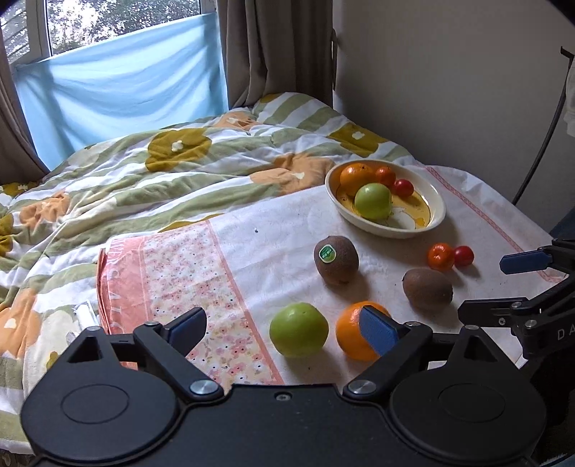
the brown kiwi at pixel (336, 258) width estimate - 1.9 inches.
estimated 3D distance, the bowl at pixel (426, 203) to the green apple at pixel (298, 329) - 12.9 inches.
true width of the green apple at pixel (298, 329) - 2.0 inches.
